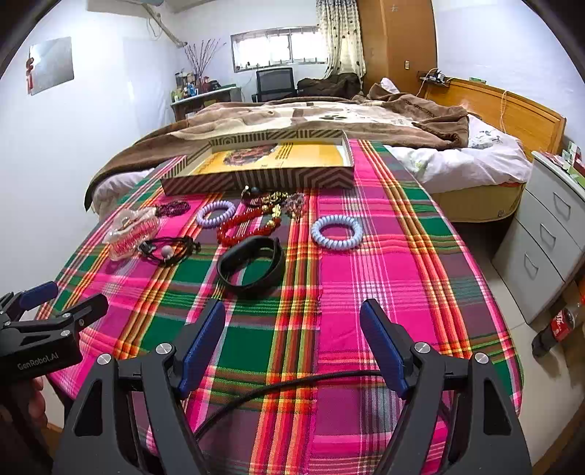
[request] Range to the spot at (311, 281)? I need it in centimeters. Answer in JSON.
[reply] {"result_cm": 19.4}
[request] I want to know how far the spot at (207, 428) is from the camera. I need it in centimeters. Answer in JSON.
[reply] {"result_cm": 10.3}
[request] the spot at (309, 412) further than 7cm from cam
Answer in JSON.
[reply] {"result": true}
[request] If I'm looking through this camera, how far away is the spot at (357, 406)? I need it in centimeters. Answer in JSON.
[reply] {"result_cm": 11.1}
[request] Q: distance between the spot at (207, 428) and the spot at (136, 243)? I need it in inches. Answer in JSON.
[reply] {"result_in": 9.5}
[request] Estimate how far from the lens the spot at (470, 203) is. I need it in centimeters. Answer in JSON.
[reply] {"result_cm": 60.7}
